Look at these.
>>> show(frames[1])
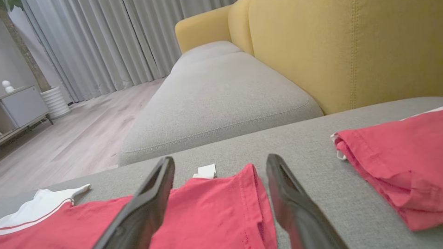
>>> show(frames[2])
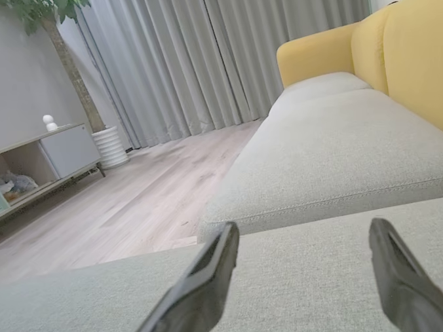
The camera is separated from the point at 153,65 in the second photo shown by three hundred eighty-eight centimetres.
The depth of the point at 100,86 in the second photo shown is four hundred eight centimetres.
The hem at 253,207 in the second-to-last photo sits twenty-two centimetres from the camera.
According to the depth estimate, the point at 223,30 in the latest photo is three hundred fifty-nine centimetres from the camera.
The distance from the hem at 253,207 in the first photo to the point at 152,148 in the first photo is forty centimetres.
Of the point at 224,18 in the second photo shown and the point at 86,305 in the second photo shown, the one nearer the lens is the point at 86,305 in the second photo shown.
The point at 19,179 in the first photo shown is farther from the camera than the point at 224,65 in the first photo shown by thirty-five centimetres.
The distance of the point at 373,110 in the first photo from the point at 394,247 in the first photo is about thirty centimetres.
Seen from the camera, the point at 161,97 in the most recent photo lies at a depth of three hundred ninety-seven centimetres.
